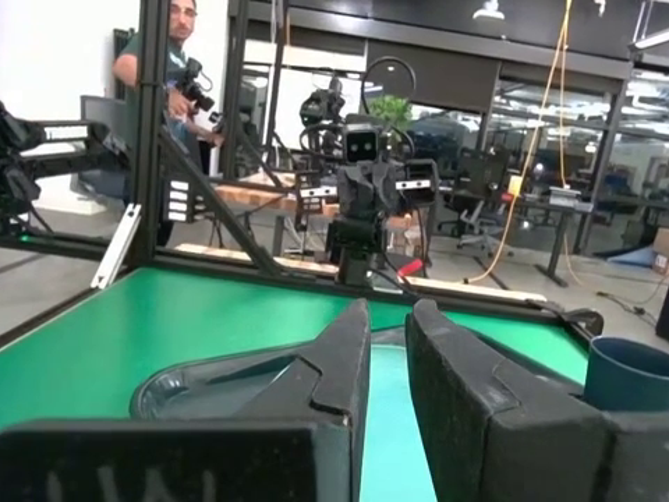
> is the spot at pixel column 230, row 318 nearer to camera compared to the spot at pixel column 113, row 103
Yep.
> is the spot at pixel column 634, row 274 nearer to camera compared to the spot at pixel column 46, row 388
Nope.
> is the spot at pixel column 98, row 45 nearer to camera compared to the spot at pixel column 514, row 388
Nope.
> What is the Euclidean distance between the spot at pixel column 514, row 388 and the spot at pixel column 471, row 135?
14.6 ft.
